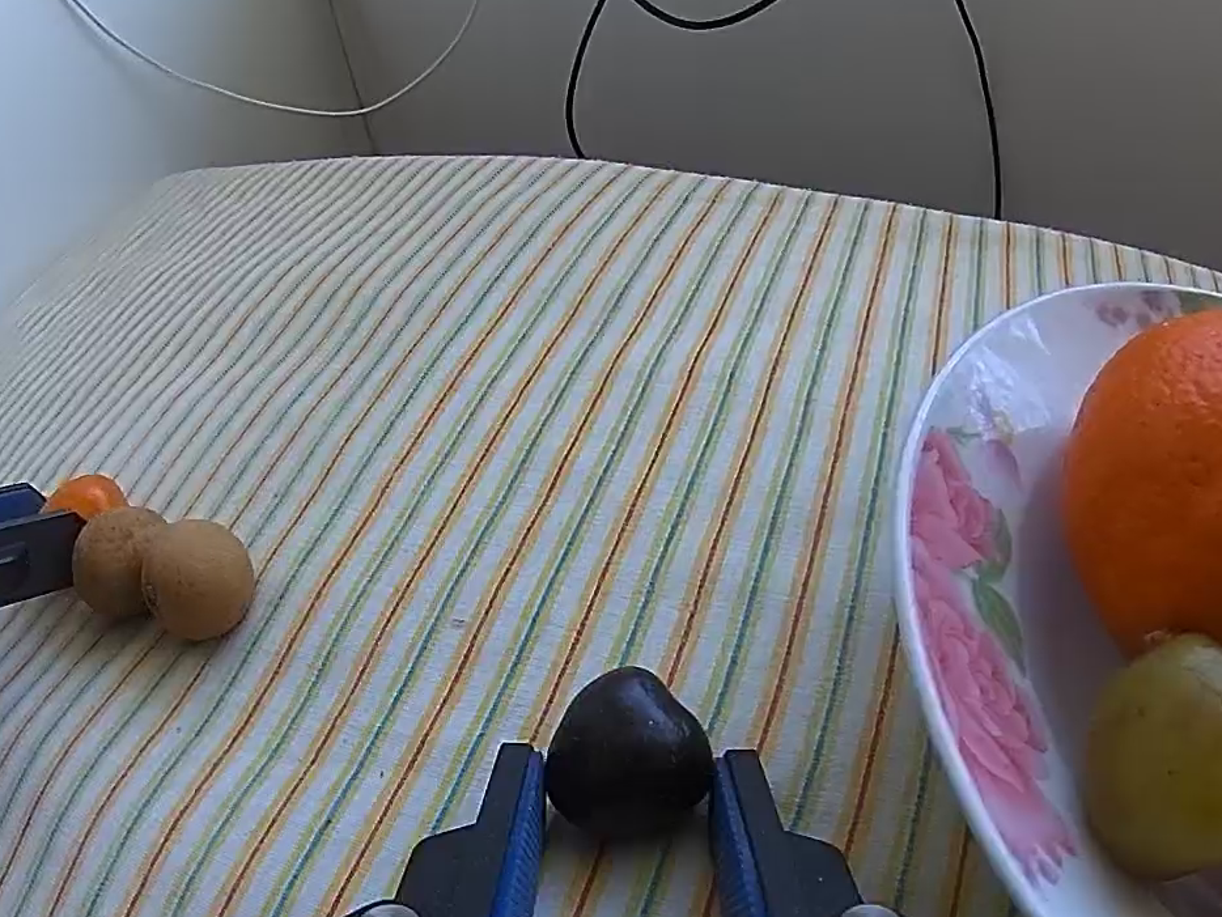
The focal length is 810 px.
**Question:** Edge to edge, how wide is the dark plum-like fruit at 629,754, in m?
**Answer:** I'd say 0.024m.

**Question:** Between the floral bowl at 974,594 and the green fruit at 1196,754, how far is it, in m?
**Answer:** roughly 0.046m

